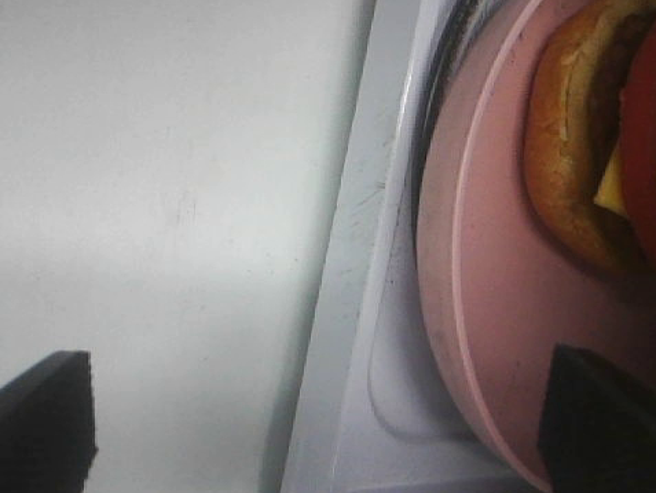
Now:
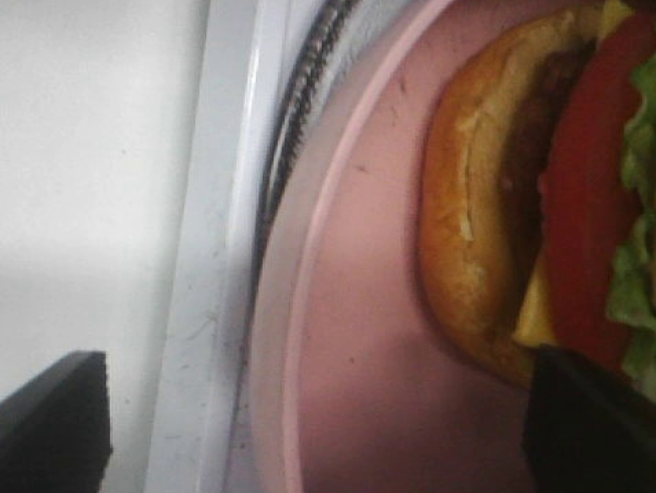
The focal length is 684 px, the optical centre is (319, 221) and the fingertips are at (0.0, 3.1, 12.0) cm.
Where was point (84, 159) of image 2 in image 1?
[282, 78]
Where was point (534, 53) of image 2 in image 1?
[617, 14]
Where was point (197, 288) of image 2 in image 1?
[366, 169]
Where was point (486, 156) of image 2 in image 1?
[580, 83]
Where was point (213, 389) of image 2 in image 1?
[380, 234]
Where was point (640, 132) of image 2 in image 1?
out of view
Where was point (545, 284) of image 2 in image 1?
[619, 163]
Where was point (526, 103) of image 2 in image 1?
[610, 48]
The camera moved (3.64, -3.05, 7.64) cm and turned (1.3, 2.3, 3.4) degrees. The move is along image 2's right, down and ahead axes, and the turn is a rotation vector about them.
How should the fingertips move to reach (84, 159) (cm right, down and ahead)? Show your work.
Same point in image 1: (282, 78)
Lens distortion: small
Corrected for the turn = (282, 78) rotated by (-1.3, -2.3, -3.4) degrees = (247, 97)
Disparity in x = 247 - 84 = 163 px
Pixels from centre = 247 - 319 = -72 px
Depth = (focal length · move right - pixels from centre · move ahead) / disparity = (684 · 3.64 - (-72) · 7.64) / 163 = (2489.76 - (-550.08)) / 163 = 3039.84 / 163 = 18.6 cm
Right of the camera = (x - centre x) · depth / focal length = (84 - 319) · 18.6 / 684 = -6.4 cm
Down from the camera = (y - centre y) · depth / focal length = (159 - 221) · 18.6 / 684 = -1.7 cm
Offset = (right, down, depth) - fingertips = (-6.4, -1.7, 18.6) - (0.0, 3.1, 12.0) = (-6.4, -4.8, 6.6) cm
Between the fingers? no
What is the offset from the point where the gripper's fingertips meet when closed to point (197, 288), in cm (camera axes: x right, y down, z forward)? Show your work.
Same point in image 1: (366, 169)
Lens distortion: small
Corrected for the turn = (366, 169) rotated by (-1.3, -2.3, -3.4) degrees = (336, 183)
Disparity in x = 336 - 197 = 139 px
Pixels from centre = 336 - 319 = 17 px
Depth = (focal length · move right - pixels from centre · move ahead) / disparity = (684 · 3.64 - 17 · 7.64) / 139 = (2489.76 - 129.88) / 139 = 2359.88 / 139 = 17.0 cm
Right of the camera = (x - centre x) · depth / focal length = (197 - 319) · 17.0 / 684 = -3.0 cm
Down from the camera = (y - centre y) · depth / focal length = (288 - 221) · 17.0 / 684 = 1.7 cm
Offset = (right, down, depth) - fingertips = (-3.0, 1.7, 17.0) - (0.0, 3.1, 12.0) = (-3.0, -1.4, 5.0) cm
Between the fingers? no
